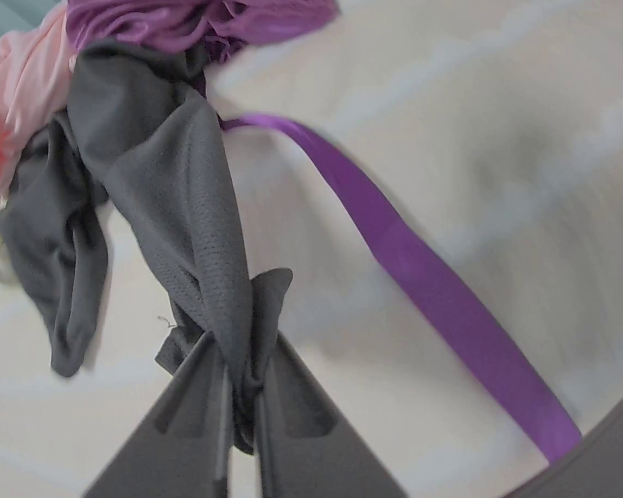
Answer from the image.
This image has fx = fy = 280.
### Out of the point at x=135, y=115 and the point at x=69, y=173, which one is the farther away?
point at x=69, y=173

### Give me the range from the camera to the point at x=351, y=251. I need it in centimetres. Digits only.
12.2

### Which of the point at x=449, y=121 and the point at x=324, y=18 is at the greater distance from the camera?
point at x=324, y=18

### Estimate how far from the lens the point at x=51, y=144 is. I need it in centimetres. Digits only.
12.4

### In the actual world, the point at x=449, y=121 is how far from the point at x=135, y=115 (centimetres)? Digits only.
14.8

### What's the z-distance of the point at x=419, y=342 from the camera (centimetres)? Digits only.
11.0

